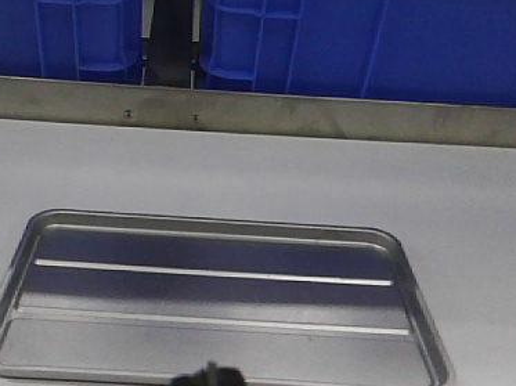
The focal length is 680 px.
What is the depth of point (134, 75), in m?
0.58
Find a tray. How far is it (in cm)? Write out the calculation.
Pixel: (111, 298)
Edges: (1, 291), (430, 317)
Apparent span = √((430 − 1)² + (317 − 291)²) = 430 px
Physical span ≈ 23.9 cm
Distance = focal length × physical span ÷ apparent span = 680 × 23.9 ÷ 430 = 37.8 cm
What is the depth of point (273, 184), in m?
0.51
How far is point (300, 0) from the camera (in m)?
0.52
